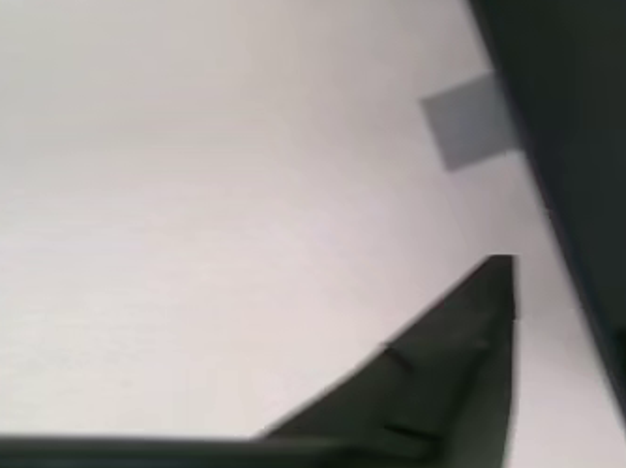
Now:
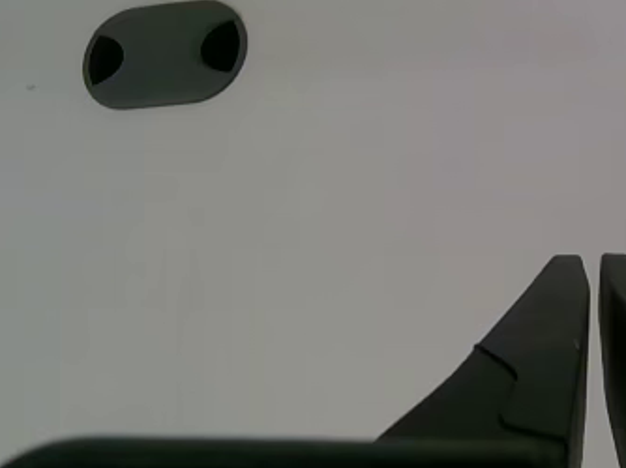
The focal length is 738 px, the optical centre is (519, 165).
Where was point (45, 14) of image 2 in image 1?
out of view
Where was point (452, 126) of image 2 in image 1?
out of view
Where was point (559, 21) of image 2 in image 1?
out of view
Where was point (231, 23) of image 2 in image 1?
out of view
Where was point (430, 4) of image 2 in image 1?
out of view
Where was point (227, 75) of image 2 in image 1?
out of view
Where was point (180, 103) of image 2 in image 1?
out of view
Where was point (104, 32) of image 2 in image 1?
out of view
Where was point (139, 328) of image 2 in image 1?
out of view
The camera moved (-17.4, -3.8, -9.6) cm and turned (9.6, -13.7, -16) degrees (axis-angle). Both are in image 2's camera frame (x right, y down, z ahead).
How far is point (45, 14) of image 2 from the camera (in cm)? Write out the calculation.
Same point in image 1: out of view, so can't triangulate
Depth ≈ 43.4 cm
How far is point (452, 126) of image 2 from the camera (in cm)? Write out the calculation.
Same point in image 1: out of view, so can't triangulate
Depth ≈ 37.2 cm
